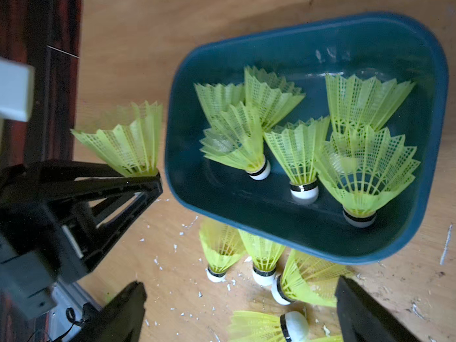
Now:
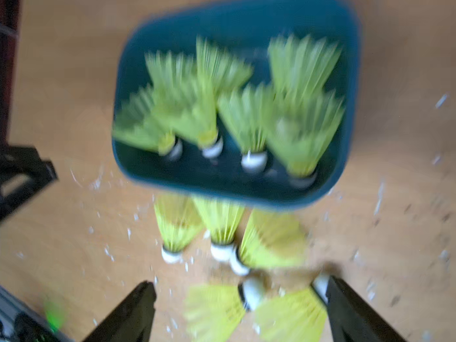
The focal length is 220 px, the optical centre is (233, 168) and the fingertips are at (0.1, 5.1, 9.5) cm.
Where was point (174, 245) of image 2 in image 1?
[218, 269]
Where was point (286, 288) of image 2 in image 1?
[330, 327]
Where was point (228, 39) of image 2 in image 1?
[278, 63]
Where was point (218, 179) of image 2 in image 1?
[263, 207]
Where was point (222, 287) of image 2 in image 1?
[264, 313]
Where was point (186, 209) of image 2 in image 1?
[229, 234]
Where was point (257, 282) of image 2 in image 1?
[299, 315]
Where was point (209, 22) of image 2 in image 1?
[258, 47]
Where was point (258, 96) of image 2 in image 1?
[311, 131]
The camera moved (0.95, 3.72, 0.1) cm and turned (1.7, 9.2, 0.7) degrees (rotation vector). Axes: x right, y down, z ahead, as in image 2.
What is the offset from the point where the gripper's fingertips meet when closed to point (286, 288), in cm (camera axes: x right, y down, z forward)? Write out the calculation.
Same point in image 1: (330, 327)
Lens distortion: small, but non-square pixels can throw off triangulation
Depth by eye ~ 22.7 cm
Right of the camera ~ 5.5 cm
Down from the camera ~ 11.7 cm
From the fingertips = (right, down, depth) - fingertips = (5.5, 11.7, 22.7) - (0.1, 5.1, 9.5) = (5.4, 6.6, 13.2) cm
If I closed now, would that point be between the fingertips? no
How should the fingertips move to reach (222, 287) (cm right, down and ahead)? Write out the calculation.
Same point in image 1: (264, 313)
Lens distortion: small
Without the rotation = (264, 313) rotated by (-1.7, -9.2, -0.7) degrees = (231, 321)
Disparity in y = 321 - 287 = 34 px
Pixels from centre = 321 - 168 = 153 px
Depth = (focal length * move down - pixels from centre * move ahead) / disparity = (220 * 3.72 - 153 * 0.1) / 34 = (818.4 - 15.3) / 34 = 803.1 / 34 = 23.6 cm
Right of the camera ~ -1.1 cm
Down from the camera ~ 12.0 cm
From the fingertips = (right, down, depth) - fingertips = (-1.1, 12.0, 23.6) - (0.1, 5.1, 9.5) = (-1.2, 6.9, 14.1) cm
If I closed now, would that point be between the fingertips? no
